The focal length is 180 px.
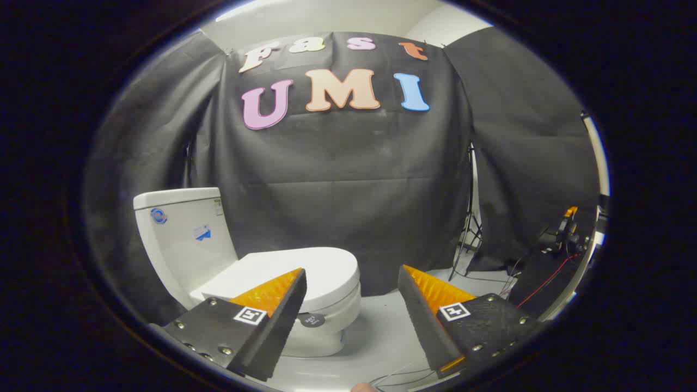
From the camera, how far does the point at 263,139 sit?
0.792 metres

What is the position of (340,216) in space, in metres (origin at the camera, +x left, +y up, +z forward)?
(0.064, -0.077, 0.861)

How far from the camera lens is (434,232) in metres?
0.958

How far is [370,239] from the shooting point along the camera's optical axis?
0.886 m

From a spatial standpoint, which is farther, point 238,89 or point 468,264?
point 468,264

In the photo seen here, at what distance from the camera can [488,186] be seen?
0.943 m

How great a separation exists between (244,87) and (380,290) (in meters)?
1.676

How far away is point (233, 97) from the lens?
72.6 cm

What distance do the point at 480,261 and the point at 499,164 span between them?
805 mm

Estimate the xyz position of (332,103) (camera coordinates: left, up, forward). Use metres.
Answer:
(0.110, 0.621, 0.823)

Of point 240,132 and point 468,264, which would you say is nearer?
point 240,132

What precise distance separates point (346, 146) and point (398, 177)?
0.317 m

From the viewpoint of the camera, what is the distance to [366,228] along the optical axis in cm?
87.7

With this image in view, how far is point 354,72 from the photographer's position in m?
0.813

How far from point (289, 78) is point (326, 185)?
0.810m

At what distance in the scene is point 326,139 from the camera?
83.4cm

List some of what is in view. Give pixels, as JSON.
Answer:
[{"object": "toilet lid", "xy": [324, 270]}, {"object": "tank", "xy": [179, 228]}]
